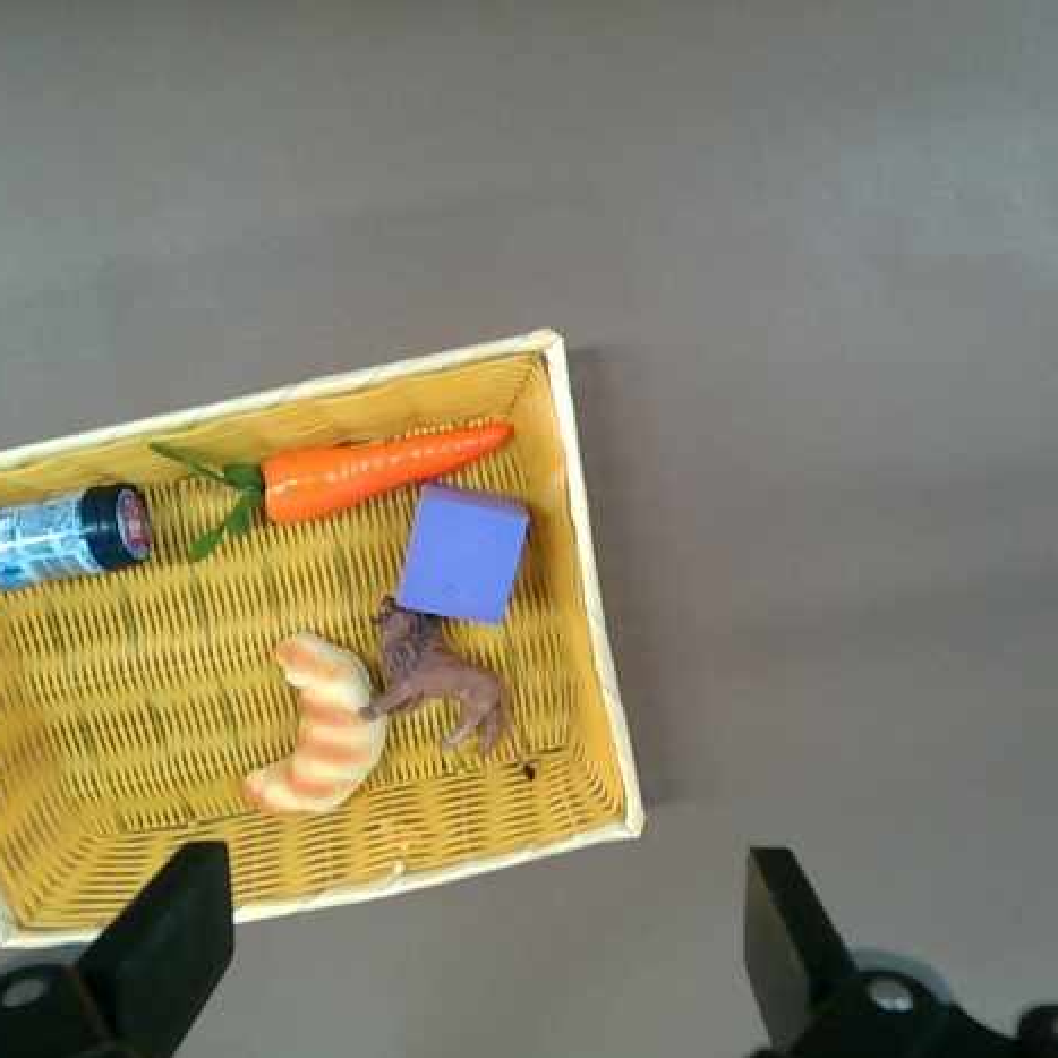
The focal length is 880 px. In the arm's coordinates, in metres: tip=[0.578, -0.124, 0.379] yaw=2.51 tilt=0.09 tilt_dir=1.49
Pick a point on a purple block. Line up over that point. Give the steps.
Purple block: pixel (467, 538)
Where the gripper would land: (503, 549)
Gap right in the image: about -0.020 m
Gap up in the image: about 0.007 m
Image right, in the arm's axes = (cos(yaw), sin(yaw)) = (cos(2.51), sin(2.51)) = (-0.807, 0.590)
Image up, in the arm's axes = (-sin(yaw), cos(yaw)) = (-0.590, -0.807)
Move = gap right * image right + gap up * image up = -0.020 * (-0.807, 0.590) + 0.007 * (-0.590, -0.807) = (0.012, -0.017) m
Target = tip + move = (0.578, -0.124) + (0.012, -0.017) = (0.590, -0.141) m
Length of the move = sqrt(0.012^2 + (-0.017)^2) = 0.021 m
Already lined up (within 0.02 m)? 0.021 >= 0.02, so no
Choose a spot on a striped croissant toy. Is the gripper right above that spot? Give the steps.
Striped croissant toy: pixel (340, 746)
Where the gripper would land: (503, 549)
Gap right in the image: about -0.099 m
Gap up in the image: about -0.122 m
Image right, in the arm's axes = (cos(yaw), sin(yaw)) = (cos(2.51), sin(2.51)) = (-0.807, 0.590)
Image up, in the arm's axes = (-sin(yaw), cos(yaw)) = (-0.590, -0.807)
Move = gap right * image right + gap up * image up = -0.099 * (-0.807, 0.590) + (-0.122) * (-0.590, -0.807) = (0.152, 0.040) m
Target = tip + move = (0.578, -0.124) + (0.152, 0.040) = (0.730, -0.084) m
Length of the move = sqrt(0.152^2 + 0.040^2) = 0.157 m
Lined up (within 0.02 m)? 0.157 >= 0.02, so no
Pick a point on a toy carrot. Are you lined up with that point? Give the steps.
Toy carrot: pixel (302, 485)
Where the gripper would land: (503, 549)
Gap right in the image: about -0.110 m
Gap up in the image: about 0.034 m
Image right, in the arm's axes = (cos(yaw), sin(yaw)) = (cos(2.51), sin(2.51)) = (-0.807, 0.590)
Image up, in the arm's axes = (-sin(yaw), cos(yaw)) = (-0.590, -0.807)
Move = gap right * image right + gap up * image up = -0.110 * (-0.807, 0.590) + 0.034 * (-0.590, -0.807) = (0.069, -0.092) m
Target = tip + move = (0.578, -0.124) + (0.069, -0.092) = (0.647, -0.216) m
Length of the move = sqrt(0.069^2 + (-0.092)^2) = 0.115 m
Lined up (within 0.02 m)? 0.115 >= 0.02, so no
